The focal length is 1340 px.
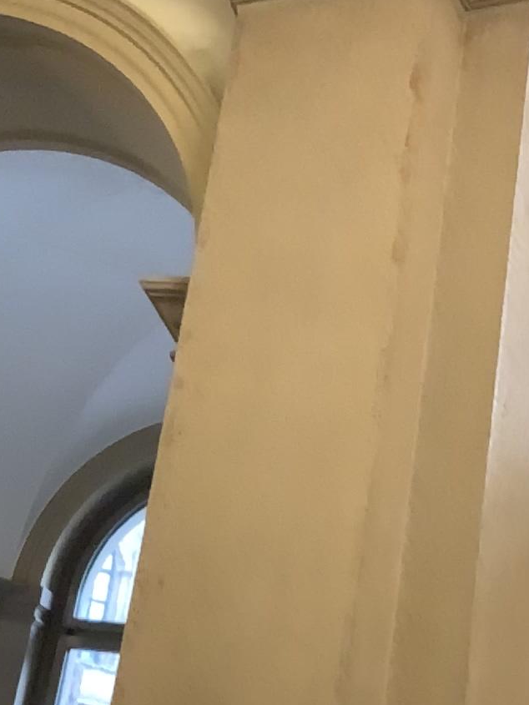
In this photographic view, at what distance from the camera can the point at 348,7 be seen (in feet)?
10.9

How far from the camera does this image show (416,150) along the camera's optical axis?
3.03 meters

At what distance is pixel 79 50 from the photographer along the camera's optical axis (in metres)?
3.91

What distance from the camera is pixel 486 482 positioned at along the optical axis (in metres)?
2.88

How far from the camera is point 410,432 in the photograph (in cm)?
285

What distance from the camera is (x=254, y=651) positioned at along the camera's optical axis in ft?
8.75

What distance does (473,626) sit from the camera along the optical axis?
2.76 m

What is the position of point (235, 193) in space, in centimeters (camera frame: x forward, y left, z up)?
(322, 7, 37)

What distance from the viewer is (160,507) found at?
294cm

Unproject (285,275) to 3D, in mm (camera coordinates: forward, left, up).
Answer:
(3043, -49, 171)

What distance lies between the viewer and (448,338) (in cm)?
293
